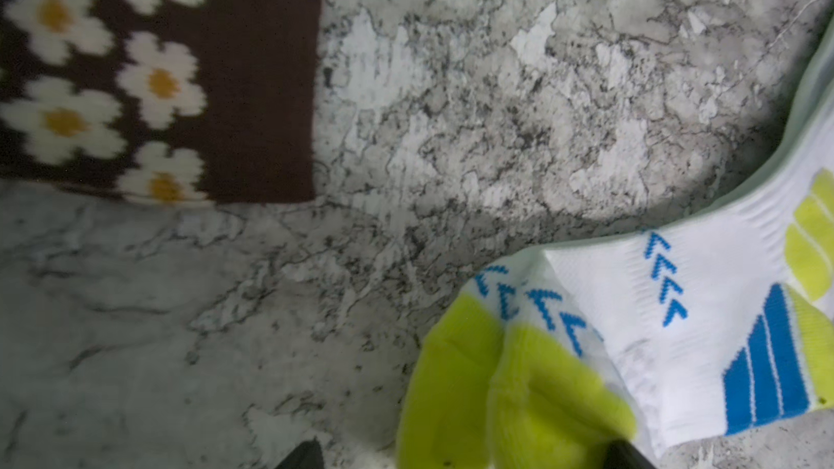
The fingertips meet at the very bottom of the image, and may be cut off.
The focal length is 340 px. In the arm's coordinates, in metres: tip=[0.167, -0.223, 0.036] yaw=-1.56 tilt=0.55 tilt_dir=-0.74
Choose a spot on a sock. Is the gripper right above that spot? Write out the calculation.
Sock: at (681, 313)
Spot straight below the gripper: (425, 407)
Error right in the image ≈ 0.104 m
Error up in the image ≈ 0.027 m
Image right, in the arm's axes = (cos(yaw), sin(yaw)) = (cos(-1.56), sin(-1.56)) = (0.011, -1.000)
Image up, in the arm's axes = (-sin(yaw), cos(yaw)) = (1.000, 0.011)
Move = error right * image right + error up * image up = 0.104 * (0.011, -1.000) + 0.027 * (1.000, 0.011) = (0.028, -0.104) m
New position = tip + move = (0.167, -0.223) + (0.028, -0.104) = (0.195, -0.327) m
Distance to move = sqrt(0.028^2 + (-0.104)^2) = 0.108 m
Lined up (within 0.02 m)? 0.108 >= 0.02, so no
